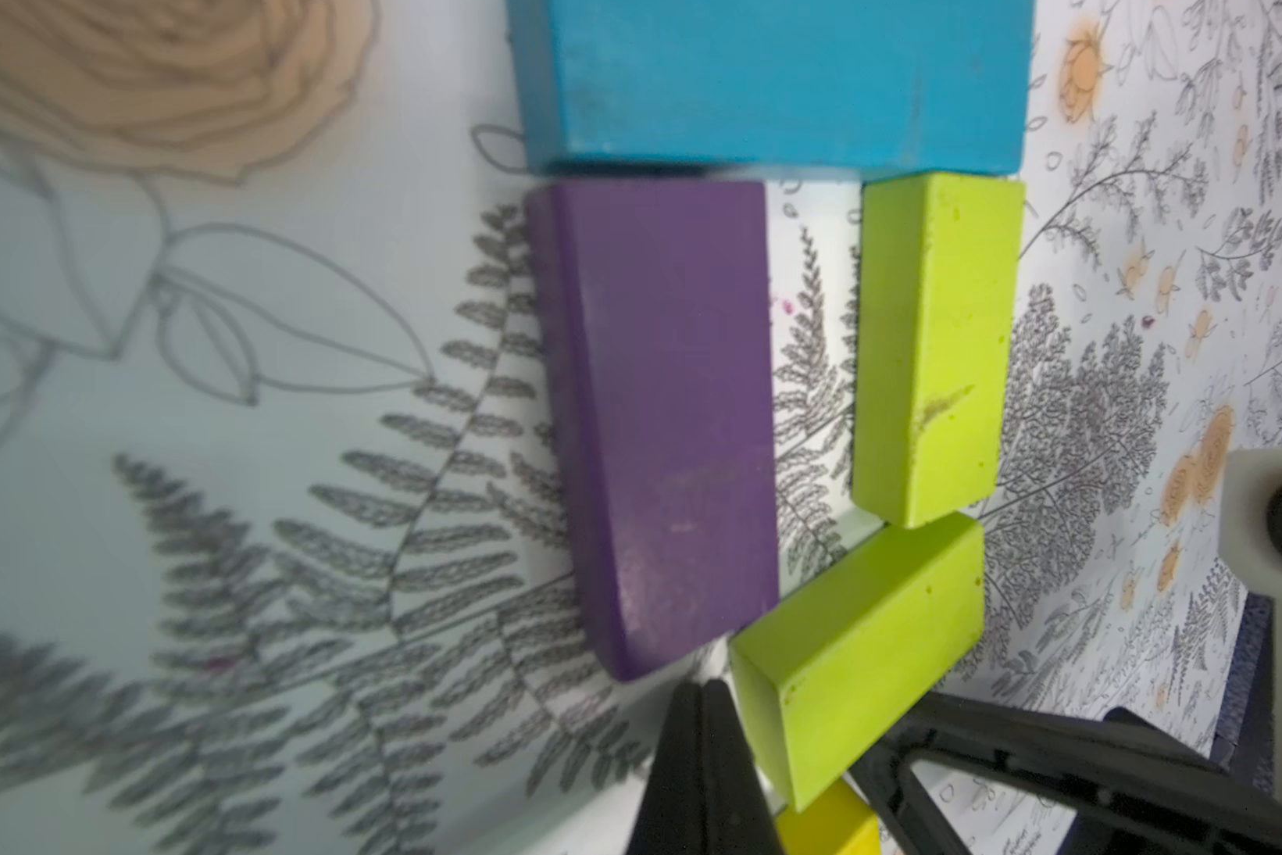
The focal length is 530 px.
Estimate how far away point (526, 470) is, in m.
0.07
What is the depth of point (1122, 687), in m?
0.24
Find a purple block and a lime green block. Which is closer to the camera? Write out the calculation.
Purple block: pixel (651, 252), depth ≈ 6.1 cm
Lime green block: pixel (943, 223), depth ≈ 8.9 cm
Depths: 6.1 < 8.9
Closer to the camera: purple block
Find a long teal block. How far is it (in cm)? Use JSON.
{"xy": [807, 56], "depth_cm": 6.8}
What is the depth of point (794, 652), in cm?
9.3
